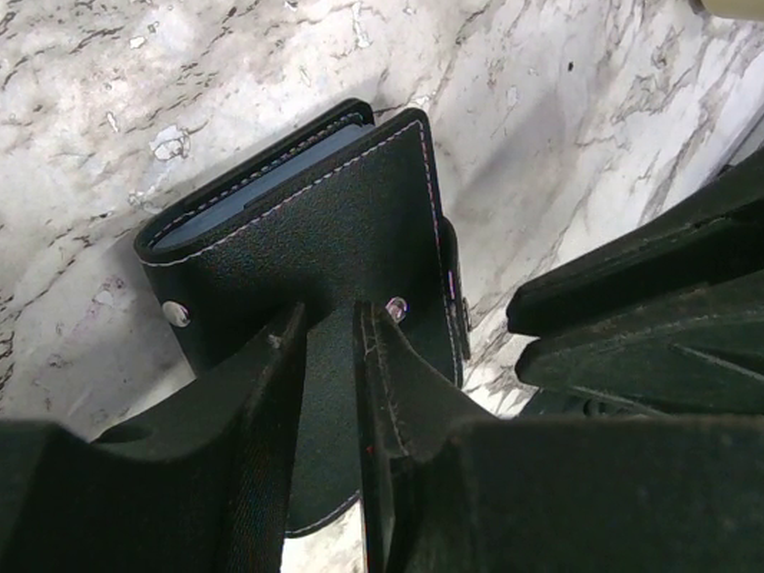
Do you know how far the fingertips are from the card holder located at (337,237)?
Around 1.9 cm, I'd say.
